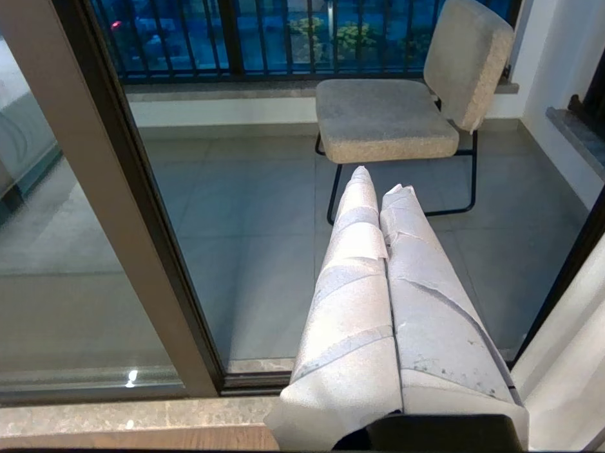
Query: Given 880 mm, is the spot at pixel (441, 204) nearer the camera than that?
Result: no
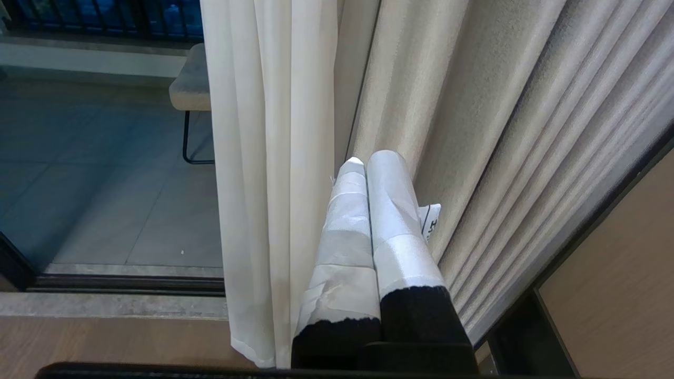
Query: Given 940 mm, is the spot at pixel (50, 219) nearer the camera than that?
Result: no
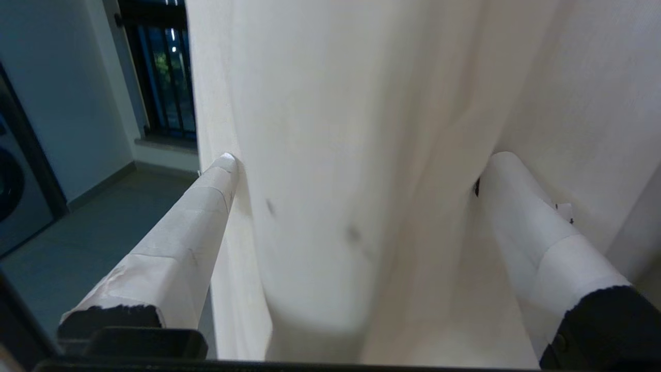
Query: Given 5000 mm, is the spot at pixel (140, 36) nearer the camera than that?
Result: yes
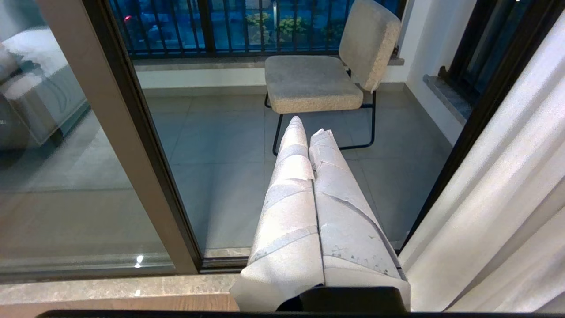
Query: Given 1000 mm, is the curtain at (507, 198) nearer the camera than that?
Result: yes
